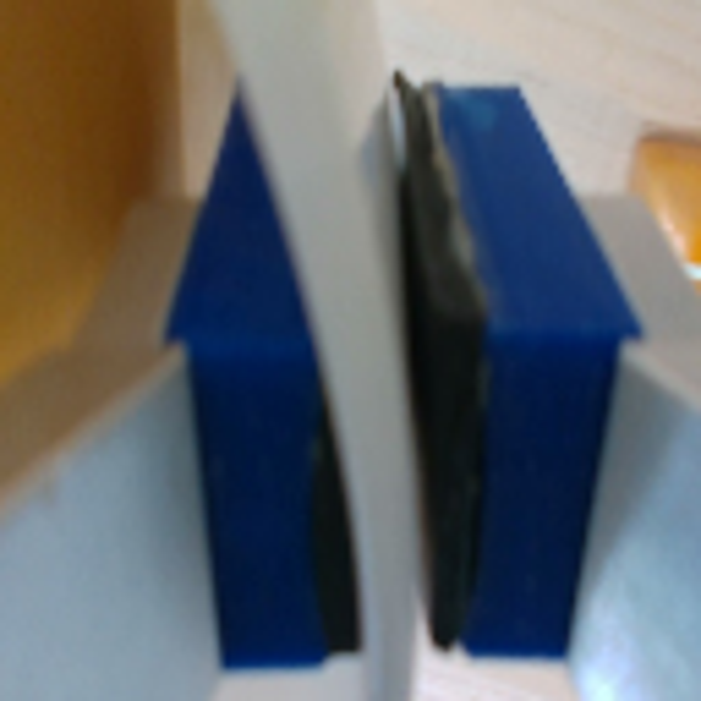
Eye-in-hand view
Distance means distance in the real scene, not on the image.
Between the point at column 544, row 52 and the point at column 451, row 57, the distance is 3.6 cm.
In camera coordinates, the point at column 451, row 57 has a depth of 27.0 cm.
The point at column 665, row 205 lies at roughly 28.1 cm from the camera.
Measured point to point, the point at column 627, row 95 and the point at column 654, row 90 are 1.1 cm apart.
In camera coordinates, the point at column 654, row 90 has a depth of 27.3 cm.
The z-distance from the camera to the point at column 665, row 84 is 27.2 cm.
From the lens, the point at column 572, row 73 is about 27.0 cm away.
